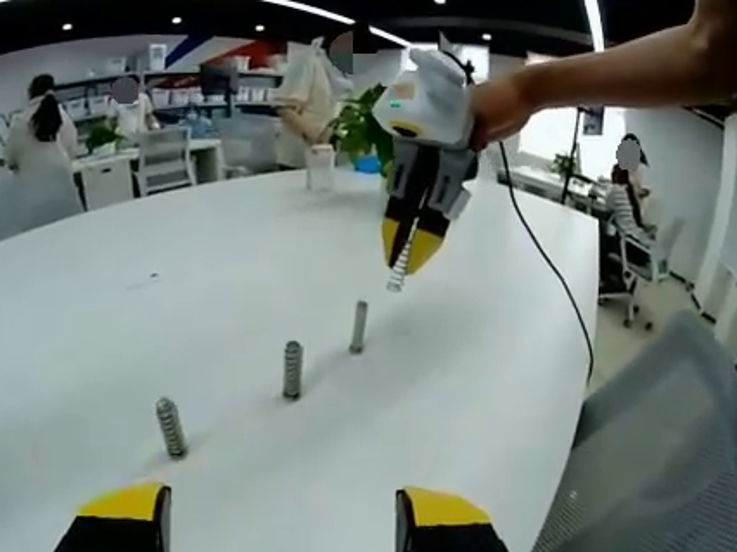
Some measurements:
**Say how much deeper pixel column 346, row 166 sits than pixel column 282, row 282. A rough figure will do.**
115 centimeters

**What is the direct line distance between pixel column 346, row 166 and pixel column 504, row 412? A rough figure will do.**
150 centimeters

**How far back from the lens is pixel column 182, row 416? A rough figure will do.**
27 centimeters

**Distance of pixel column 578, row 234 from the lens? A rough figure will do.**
117 centimeters

